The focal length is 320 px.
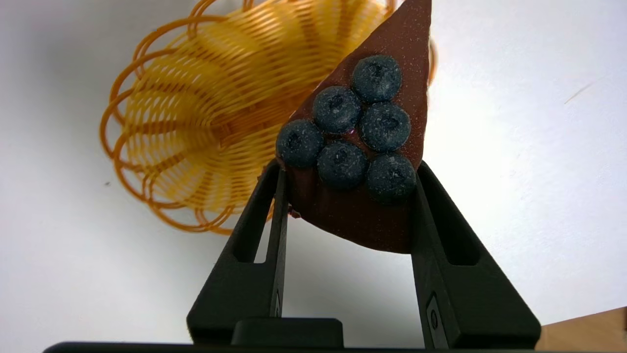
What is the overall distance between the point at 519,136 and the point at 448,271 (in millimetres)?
190

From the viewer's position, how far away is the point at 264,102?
0.666 ft

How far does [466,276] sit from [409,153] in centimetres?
5.1

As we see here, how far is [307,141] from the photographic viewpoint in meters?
0.116

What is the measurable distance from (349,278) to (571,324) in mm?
199

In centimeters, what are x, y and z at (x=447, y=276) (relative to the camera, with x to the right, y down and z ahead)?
(3.3, 2.5, 7.9)

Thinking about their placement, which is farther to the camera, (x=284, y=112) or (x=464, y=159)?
(x=464, y=159)

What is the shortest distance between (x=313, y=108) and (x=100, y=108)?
7.13 inches

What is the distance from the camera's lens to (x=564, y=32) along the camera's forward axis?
0.206 meters

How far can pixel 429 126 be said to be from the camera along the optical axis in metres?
0.223

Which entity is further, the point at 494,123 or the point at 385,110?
the point at 494,123

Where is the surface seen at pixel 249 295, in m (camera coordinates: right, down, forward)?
(-0.016, 0.028, 0.077)

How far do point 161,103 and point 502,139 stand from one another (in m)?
0.227

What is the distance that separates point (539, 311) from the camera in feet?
0.872

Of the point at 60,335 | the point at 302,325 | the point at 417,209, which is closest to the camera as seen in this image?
the point at 302,325

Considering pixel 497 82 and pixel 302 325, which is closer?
pixel 302 325

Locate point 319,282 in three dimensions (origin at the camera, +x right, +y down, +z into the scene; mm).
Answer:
(2, 84, 256)

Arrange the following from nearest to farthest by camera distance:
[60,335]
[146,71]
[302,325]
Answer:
[302,325] < [146,71] < [60,335]

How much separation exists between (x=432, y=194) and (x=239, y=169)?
133 millimetres

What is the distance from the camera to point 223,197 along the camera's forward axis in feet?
0.673

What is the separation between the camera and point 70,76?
212 mm

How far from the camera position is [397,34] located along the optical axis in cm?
12.0

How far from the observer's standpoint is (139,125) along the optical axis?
184 millimetres
